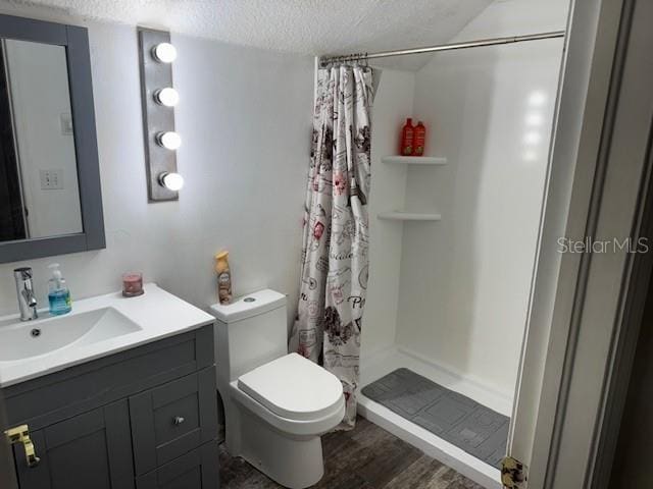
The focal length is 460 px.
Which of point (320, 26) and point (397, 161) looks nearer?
point (320, 26)

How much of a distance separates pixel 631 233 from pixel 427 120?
2.38 m

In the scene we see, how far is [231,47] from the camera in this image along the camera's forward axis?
2061 mm

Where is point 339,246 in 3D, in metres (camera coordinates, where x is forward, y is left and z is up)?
(2.40, -0.07, -0.01)

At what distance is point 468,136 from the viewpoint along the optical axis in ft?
8.64

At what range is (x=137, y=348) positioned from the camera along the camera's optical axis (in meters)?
1.51

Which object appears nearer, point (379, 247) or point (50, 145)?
point (50, 145)

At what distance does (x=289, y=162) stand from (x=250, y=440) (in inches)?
55.8

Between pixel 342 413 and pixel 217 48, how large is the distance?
5.58 feet

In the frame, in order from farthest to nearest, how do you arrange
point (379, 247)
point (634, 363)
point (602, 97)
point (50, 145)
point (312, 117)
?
1. point (379, 247)
2. point (312, 117)
3. point (50, 145)
4. point (634, 363)
5. point (602, 97)

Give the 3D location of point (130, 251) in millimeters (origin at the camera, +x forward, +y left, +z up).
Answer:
(1918, 822, -28)

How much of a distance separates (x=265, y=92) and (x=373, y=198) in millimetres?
936

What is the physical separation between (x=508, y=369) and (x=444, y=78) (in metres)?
1.75

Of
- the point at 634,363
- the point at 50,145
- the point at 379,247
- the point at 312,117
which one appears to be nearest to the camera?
the point at 634,363

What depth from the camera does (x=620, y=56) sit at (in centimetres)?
52

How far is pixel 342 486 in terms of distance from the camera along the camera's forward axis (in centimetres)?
212

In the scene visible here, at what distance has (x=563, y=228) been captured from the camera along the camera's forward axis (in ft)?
1.98

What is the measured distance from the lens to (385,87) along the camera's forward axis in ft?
8.73

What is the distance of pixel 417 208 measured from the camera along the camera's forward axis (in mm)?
2941

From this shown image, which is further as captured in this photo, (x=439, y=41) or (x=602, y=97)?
(x=439, y=41)

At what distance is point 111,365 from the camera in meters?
1.46

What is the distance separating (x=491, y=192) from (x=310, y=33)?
51.7 inches

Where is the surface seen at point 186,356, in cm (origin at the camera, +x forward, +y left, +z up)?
(166, 51, -40)
